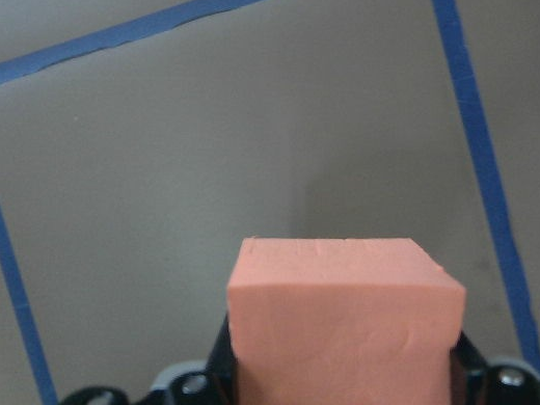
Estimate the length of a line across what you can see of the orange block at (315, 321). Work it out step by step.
True size ~ 6.1 cm
Endpoints: (230, 321), (461, 321)
Apparent size = 461 - 230 = 231 px
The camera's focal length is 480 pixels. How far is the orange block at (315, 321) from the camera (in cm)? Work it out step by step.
Distance = focal length * true size / apparent size = 480 * 6.1 / 231 = 12.7 cm
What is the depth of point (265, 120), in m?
0.226
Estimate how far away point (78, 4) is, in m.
0.236
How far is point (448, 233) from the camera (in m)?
0.217
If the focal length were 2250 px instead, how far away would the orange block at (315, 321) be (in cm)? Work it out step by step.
Distance = focal length * true size / apparent size = 2250 * 6.1 / 231 = 59.4 cm
